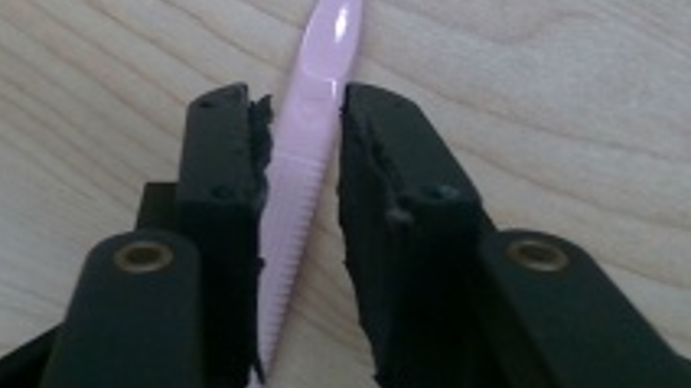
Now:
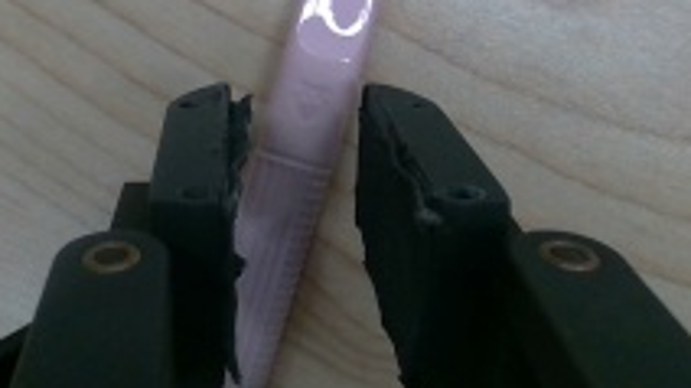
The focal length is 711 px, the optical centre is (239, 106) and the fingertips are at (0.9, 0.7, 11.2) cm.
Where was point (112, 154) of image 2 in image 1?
[159, 157]
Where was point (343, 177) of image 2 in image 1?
[332, 175]
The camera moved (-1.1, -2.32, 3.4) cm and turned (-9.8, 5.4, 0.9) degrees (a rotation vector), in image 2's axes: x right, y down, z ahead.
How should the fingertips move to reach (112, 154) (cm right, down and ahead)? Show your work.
Same point in image 1: (159, 157)
Lens distortion: small
Corrected for the turn = (159, 157) rotated by (9.8, -5.4, -0.9) degrees = (90, 37)
Parallax in y = 37 − 154 = -117 px
Pixels from centre = 37 − 106 = -69 px
Depth = (focal length × move down − pixels from centre × move ahead) / parallax = (711 × (-2.32) − (-69) × 3.4) / (-117) = (-1649.52 − (-234.6)) / (-117) = -1414.92 / (-117) = 12.1 cm
Right of the camera = (x − centre x) × depth / focal length = (112 − 239) × 12.1 / 711 = -2.2 cm
Down from the camera = (y − centre y) × depth / focal length = (154 − 106) × 12.1 / 711 = 0.8 cm
From the fingertips = (right, down, depth) − fingertips = (-2.2, 0.8, 12.1) − (0.9, 0.7, 11.2) = (-3.1, 0.1, 0.9) cm
Would closing now pinch that exact spot? maybe
